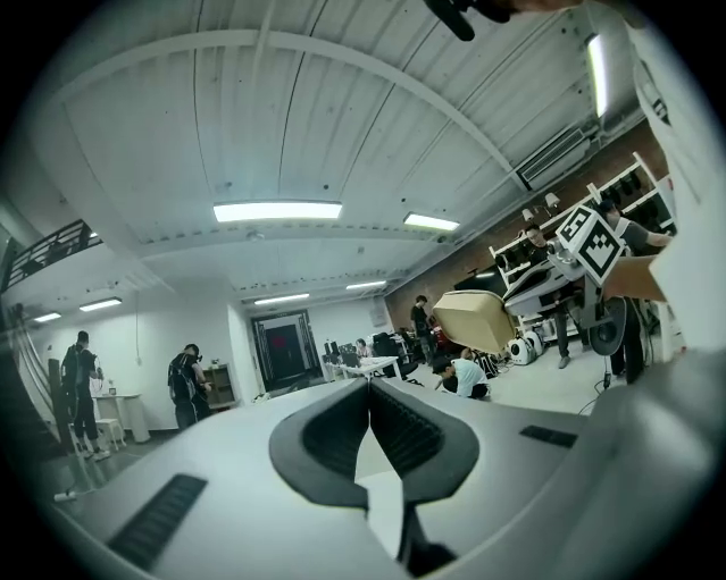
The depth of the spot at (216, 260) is 2333 millimeters.
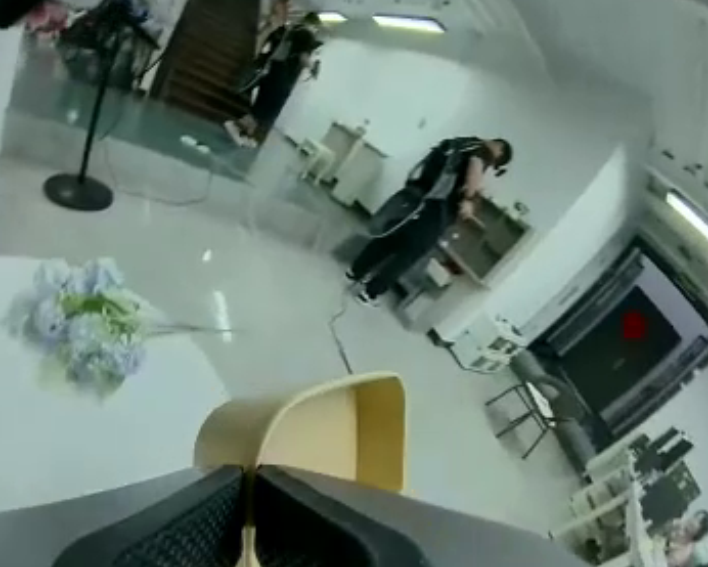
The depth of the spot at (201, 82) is 3348 millimeters.
